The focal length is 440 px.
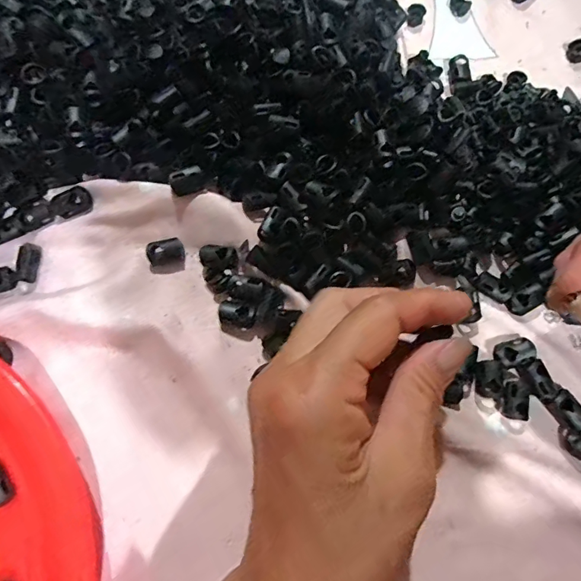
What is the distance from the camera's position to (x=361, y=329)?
15.6 cm

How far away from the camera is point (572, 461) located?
0.731 ft

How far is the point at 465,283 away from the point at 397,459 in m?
0.133

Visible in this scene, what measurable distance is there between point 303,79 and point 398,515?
0.226m

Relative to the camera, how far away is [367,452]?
0.151m

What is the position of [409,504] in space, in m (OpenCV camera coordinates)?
(0.040, 0.070, 0.145)

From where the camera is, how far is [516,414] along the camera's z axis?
22.5cm

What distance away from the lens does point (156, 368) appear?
238 mm

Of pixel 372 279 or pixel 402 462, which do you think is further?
pixel 372 279

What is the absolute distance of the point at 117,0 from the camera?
0.870ft

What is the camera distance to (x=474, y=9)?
0.292 meters

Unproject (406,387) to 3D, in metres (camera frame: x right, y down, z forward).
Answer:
(0.045, 0.037, 0.167)

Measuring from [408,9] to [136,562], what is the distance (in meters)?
0.368

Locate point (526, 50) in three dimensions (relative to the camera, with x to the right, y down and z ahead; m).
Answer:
(0.163, -0.166, 0.285)

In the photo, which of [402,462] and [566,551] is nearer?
[402,462]

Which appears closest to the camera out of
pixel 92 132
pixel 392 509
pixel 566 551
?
pixel 392 509

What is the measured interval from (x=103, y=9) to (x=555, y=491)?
14.41 inches

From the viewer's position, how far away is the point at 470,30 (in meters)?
0.291

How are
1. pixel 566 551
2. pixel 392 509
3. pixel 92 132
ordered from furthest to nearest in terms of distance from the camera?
pixel 92 132 → pixel 566 551 → pixel 392 509

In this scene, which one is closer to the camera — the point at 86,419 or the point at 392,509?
the point at 392,509

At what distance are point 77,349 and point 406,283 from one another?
184 mm

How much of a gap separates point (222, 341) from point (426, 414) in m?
0.121

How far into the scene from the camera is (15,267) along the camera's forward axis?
0.816 ft
